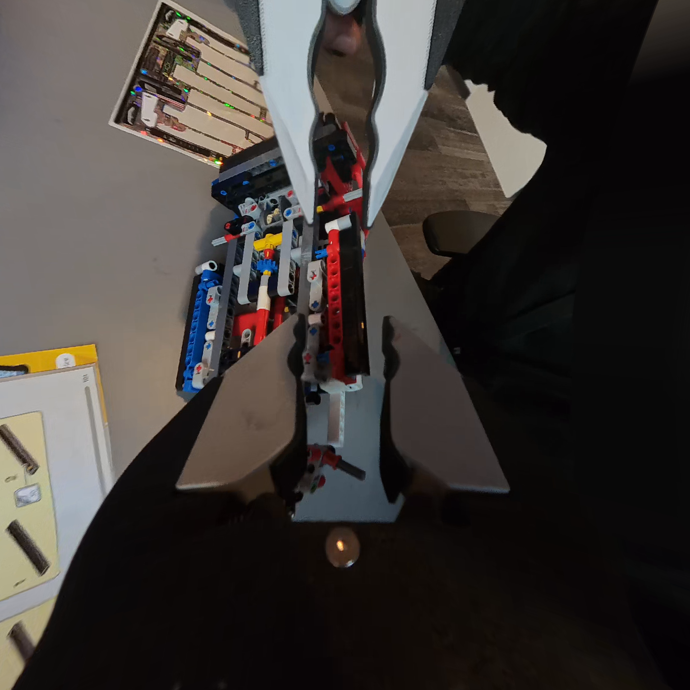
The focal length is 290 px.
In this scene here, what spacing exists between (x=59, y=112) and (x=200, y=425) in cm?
31.2

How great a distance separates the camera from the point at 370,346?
29.9 centimetres

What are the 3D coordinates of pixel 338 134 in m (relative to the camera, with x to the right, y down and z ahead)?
(-0.004, -0.138, 0.190)

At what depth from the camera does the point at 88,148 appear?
22.8 cm

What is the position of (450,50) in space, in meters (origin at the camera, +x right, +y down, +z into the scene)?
(0.099, -0.276, 0.271)

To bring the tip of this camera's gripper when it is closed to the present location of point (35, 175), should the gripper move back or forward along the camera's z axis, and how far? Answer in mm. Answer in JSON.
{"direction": "forward", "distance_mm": 53}

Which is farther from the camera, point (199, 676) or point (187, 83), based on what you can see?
point (187, 83)

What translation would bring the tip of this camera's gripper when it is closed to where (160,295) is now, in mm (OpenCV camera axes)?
(-140, -23, 68)

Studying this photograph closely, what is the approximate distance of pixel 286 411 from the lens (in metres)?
0.081

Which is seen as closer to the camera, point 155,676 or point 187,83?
point 155,676

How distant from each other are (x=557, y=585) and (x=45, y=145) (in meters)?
0.359

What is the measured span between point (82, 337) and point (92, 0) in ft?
1.085

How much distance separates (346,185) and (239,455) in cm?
19.8

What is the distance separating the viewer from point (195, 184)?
0.262 m

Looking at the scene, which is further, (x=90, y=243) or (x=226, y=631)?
(x=90, y=243)

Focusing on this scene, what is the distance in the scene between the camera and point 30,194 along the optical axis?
200 millimetres

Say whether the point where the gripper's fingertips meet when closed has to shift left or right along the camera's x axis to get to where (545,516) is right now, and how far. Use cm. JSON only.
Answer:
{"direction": "right", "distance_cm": 4.0}

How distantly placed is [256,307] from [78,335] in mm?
116

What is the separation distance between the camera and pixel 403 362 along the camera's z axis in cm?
9.9

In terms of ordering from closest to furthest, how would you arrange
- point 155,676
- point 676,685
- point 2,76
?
point 155,676
point 676,685
point 2,76

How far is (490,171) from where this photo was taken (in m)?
2.163

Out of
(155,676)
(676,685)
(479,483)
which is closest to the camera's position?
(155,676)

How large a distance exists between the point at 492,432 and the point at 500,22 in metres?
0.359

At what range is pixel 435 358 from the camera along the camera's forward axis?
0.102 m

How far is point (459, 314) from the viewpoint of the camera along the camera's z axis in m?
0.337

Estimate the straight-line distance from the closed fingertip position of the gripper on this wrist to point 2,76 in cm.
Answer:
32.0

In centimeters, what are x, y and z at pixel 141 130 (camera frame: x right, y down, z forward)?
(-17.8, -18.7, 25.3)
